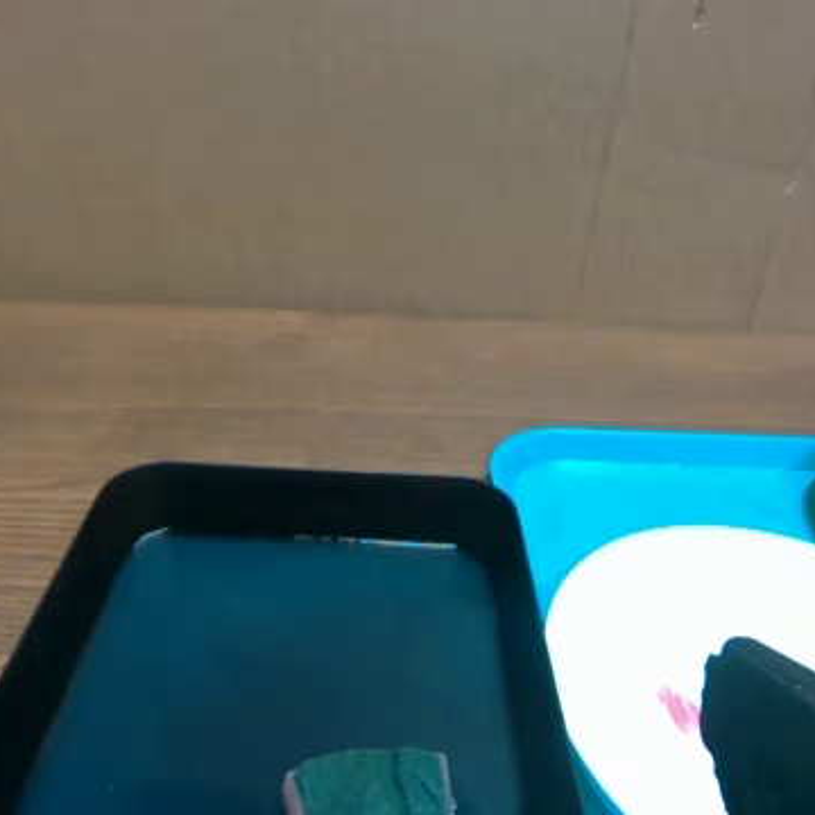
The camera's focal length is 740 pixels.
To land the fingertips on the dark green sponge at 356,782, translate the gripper 0.2 centimeters to the right, 13.1 centimeters down and 8.2 centimeters forward.
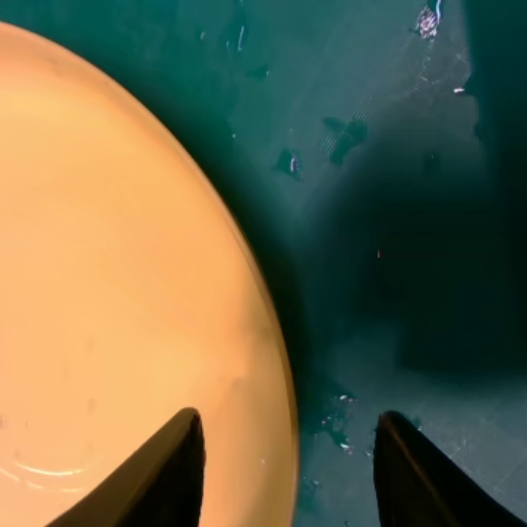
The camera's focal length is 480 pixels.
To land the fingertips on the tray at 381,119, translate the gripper 2.1 centimeters to the right, 5.6 centimeters up and 3.9 centimeters forward.
